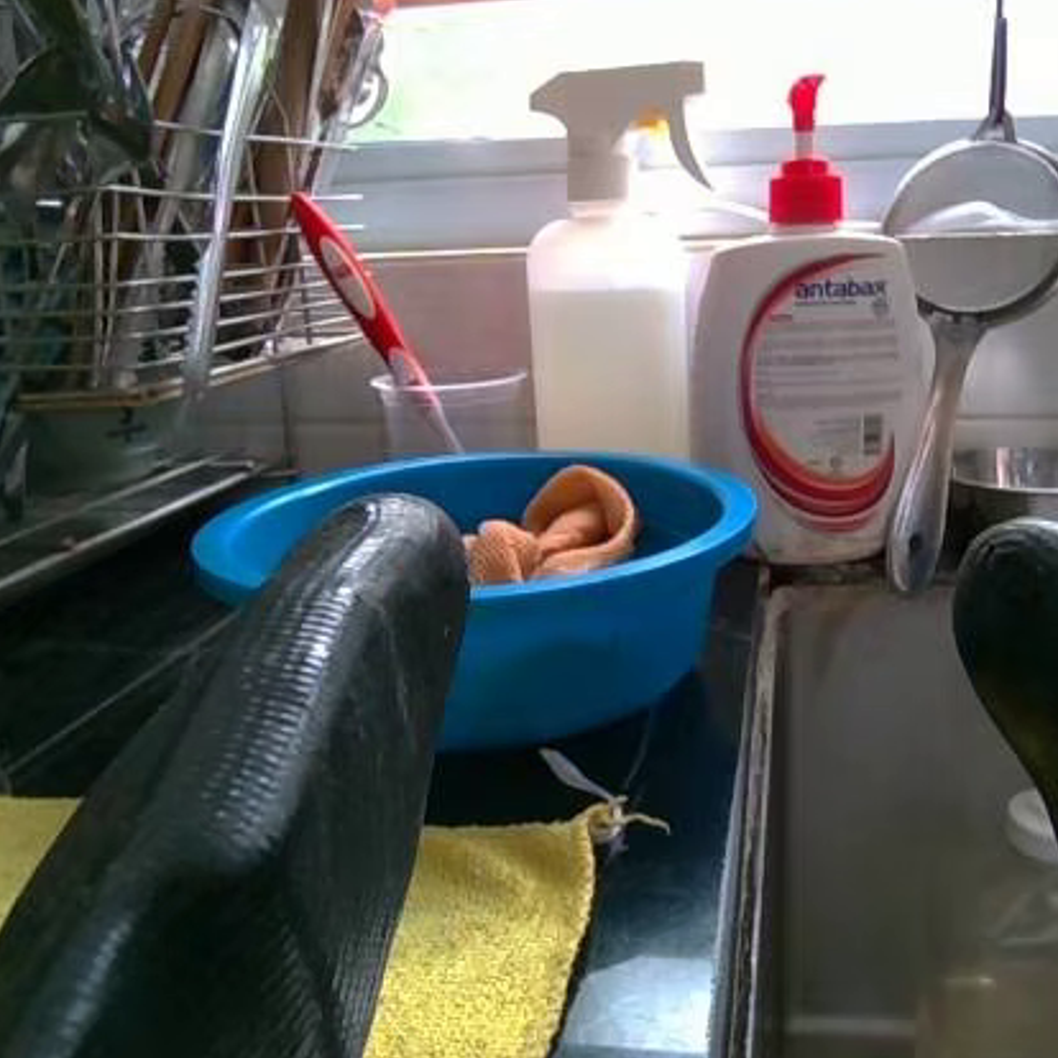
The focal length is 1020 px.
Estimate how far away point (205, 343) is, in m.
0.318
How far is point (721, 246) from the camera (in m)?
0.400
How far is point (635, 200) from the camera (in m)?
0.421
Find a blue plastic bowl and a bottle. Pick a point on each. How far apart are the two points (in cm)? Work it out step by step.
Blue plastic bowl: at (566, 655), depth ≈ 25.4 cm
Bottle: at (811, 346), depth ≈ 39.7 cm
Difference across the image ≈ 12.6 cm
Depth difference = 39.7 - 25.4 = 14.3 cm
Distance = √(difference across the image² + depth difference²) = √(12.6² + 14.3²) = 19.1 cm
